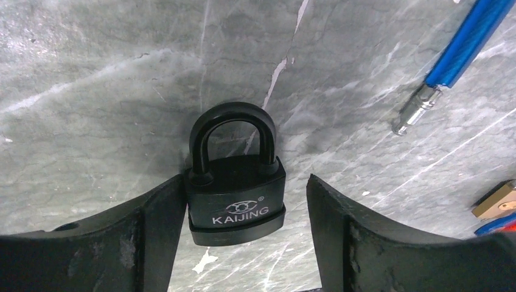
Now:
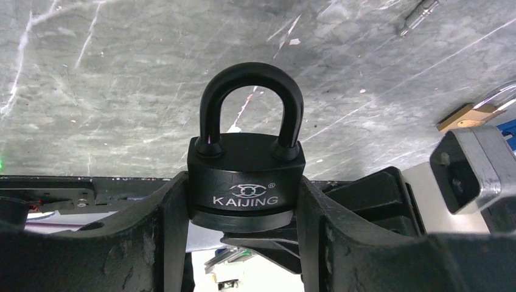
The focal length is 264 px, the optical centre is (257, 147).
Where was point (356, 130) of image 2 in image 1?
hidden
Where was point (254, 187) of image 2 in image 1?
moved
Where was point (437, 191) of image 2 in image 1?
out of view
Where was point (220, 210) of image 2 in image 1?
moved
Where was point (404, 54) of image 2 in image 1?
[409, 148]
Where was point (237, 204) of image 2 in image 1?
moved
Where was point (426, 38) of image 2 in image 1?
[433, 127]
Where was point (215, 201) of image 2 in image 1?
moved
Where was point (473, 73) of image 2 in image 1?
[503, 152]
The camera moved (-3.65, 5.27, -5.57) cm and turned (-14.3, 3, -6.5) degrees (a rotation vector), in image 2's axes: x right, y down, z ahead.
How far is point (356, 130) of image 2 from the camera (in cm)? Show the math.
In image 1: hidden, so can't triangulate
Depth ~ 35.4 cm
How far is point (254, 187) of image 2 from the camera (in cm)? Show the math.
In image 1: it moved, so can't triangulate
Depth ~ 11.6 cm
